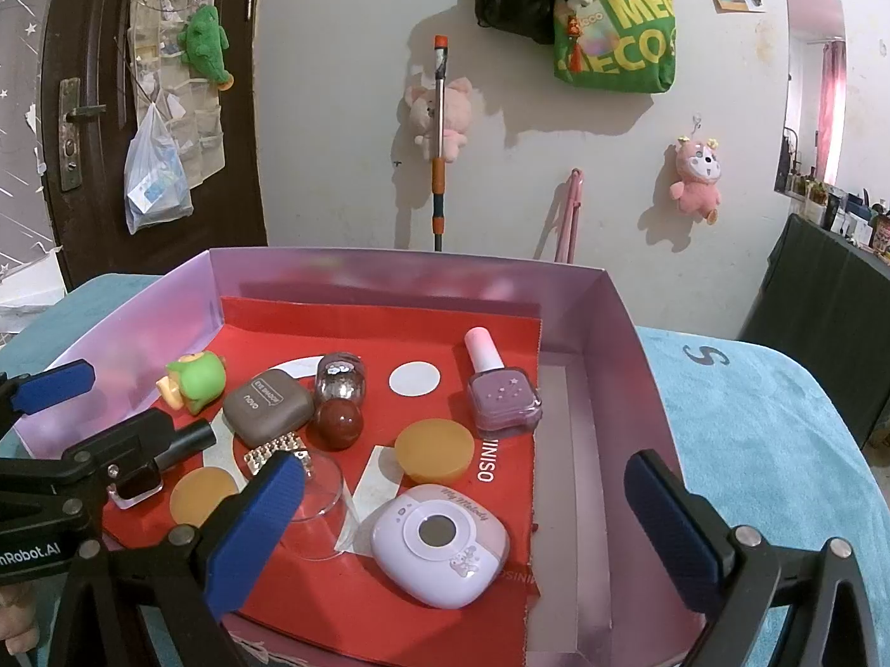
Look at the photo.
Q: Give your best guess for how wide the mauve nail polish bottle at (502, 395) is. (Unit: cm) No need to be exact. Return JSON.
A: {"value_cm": 3}
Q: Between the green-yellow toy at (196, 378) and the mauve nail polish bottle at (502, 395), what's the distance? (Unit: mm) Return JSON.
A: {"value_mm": 181}
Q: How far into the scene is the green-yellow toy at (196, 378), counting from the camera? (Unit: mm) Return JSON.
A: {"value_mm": 193}
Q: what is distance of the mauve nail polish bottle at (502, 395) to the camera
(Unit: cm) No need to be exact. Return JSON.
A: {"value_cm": 20}
